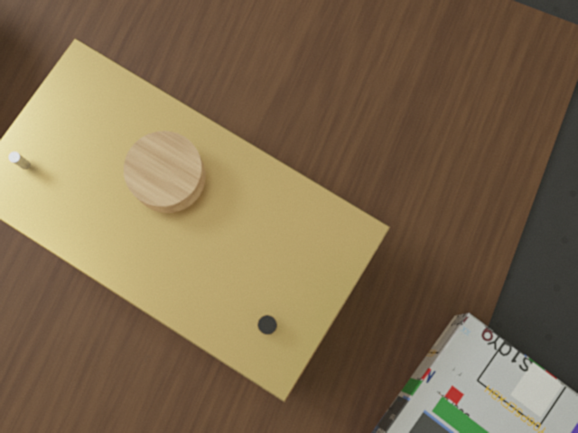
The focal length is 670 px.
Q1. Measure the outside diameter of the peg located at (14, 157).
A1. 0.004 m.

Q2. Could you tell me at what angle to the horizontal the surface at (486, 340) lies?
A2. 0 degrees.

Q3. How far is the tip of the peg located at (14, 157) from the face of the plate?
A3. 0.012 m.

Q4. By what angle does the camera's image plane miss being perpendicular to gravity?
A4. 11 degrees.

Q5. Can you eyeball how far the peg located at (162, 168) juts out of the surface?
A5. 0.013 m.

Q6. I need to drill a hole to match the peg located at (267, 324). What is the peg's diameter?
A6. 0.008 m.

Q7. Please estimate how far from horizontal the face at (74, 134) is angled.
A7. 0 degrees.

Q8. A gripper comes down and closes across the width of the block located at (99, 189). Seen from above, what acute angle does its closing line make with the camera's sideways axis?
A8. 58 degrees.

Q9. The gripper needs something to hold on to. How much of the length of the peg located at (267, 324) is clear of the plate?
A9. 0.007 m.

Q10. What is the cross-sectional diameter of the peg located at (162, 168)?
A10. 0.031 m.

